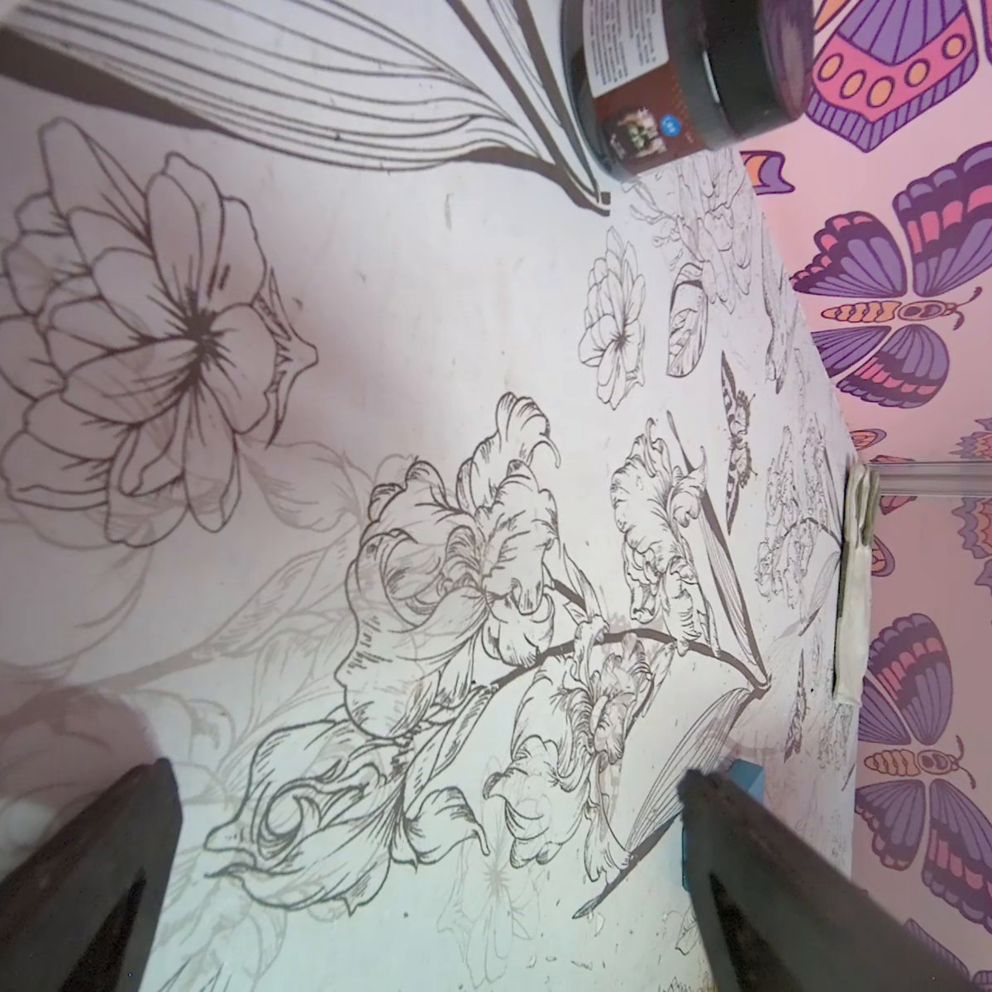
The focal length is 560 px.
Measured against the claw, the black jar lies right.
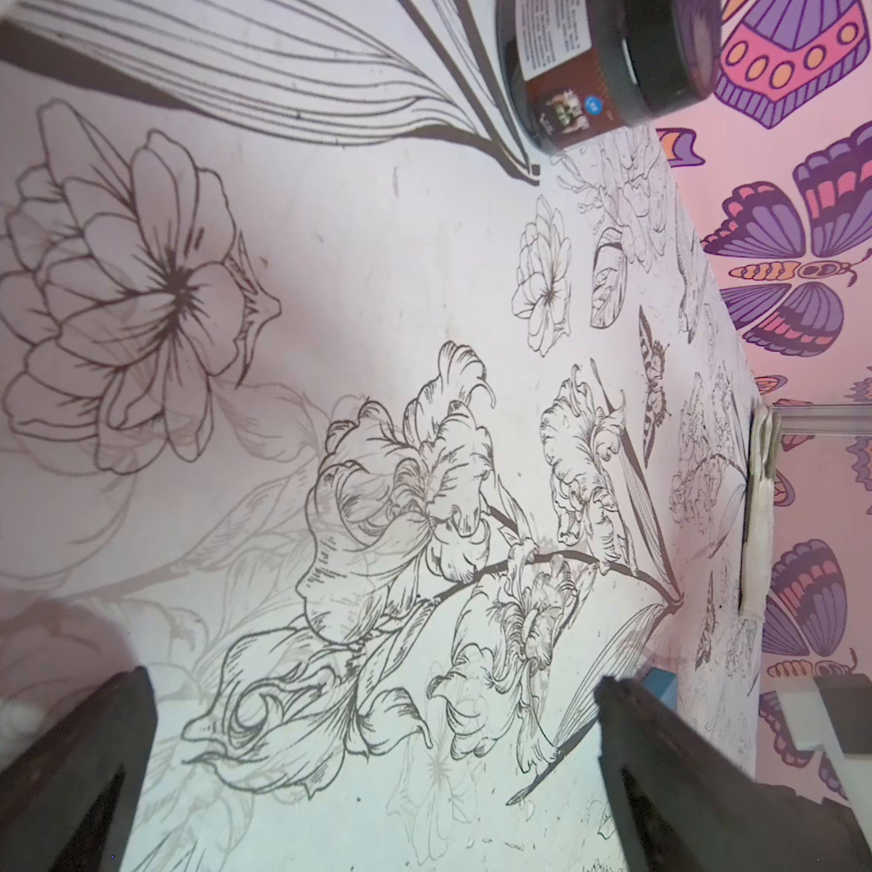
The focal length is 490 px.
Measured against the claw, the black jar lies right.
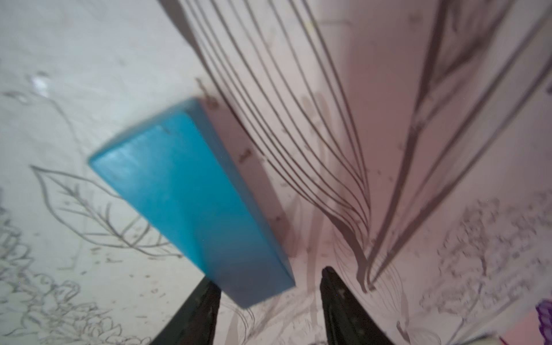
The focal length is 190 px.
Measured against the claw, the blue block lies left.
